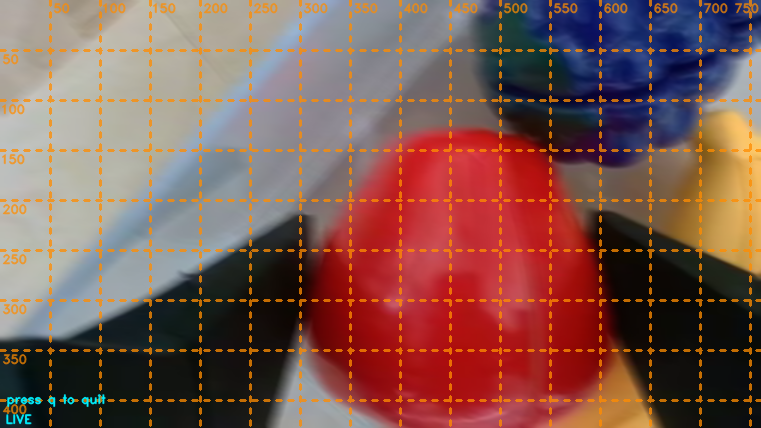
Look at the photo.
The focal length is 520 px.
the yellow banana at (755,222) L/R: right
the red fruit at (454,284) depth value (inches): 3
